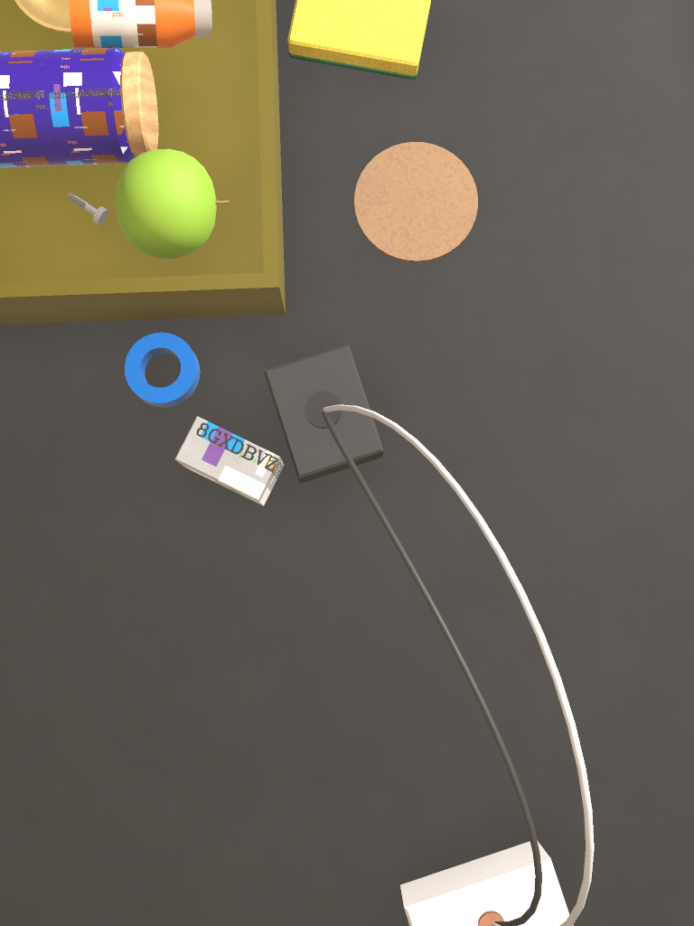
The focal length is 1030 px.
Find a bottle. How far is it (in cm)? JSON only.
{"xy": [138, 23], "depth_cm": 77.4}
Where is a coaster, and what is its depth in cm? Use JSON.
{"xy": [416, 202], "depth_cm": 84.4}
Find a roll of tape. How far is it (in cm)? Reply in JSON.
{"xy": [146, 354], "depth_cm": 81.4}
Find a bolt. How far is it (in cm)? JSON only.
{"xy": [96, 212], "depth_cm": 83.0}
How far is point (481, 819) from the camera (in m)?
0.786
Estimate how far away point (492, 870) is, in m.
0.741
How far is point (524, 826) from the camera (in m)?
0.786
